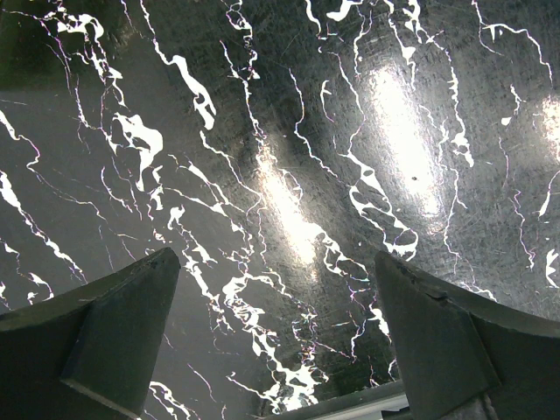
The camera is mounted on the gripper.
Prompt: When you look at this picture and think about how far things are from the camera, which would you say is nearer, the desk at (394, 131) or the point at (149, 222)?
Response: The desk at (394, 131) is closest.

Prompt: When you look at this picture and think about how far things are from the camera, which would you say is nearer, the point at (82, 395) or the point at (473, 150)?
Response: The point at (82, 395) is closest.

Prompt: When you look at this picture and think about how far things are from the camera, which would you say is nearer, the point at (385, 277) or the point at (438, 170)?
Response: The point at (385, 277) is closest.

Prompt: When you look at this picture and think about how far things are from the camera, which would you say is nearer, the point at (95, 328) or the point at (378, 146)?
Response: The point at (95, 328) is closest.

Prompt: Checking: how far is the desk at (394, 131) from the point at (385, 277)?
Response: Looks like 13.5 centimeters.

